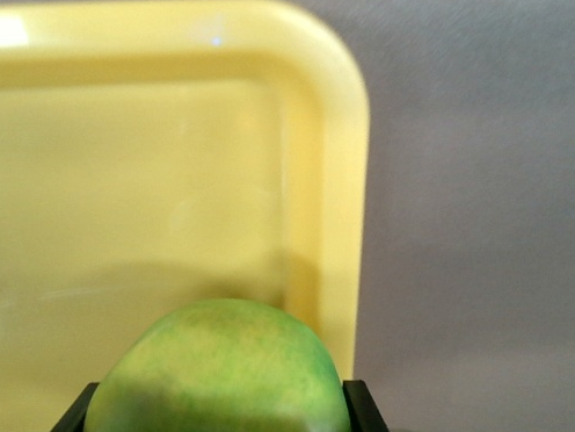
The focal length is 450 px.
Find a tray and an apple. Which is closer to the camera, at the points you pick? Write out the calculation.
Tray: pixel (100, 165), depth ≈ 16.5 cm
Apple: pixel (222, 411), depth ≈ 11.4 cm
Compare the depths: 11.4 < 16.5
Closer to the camera: apple
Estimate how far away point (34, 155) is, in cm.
16.4
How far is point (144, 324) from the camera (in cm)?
19.2
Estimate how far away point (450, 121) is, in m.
0.17
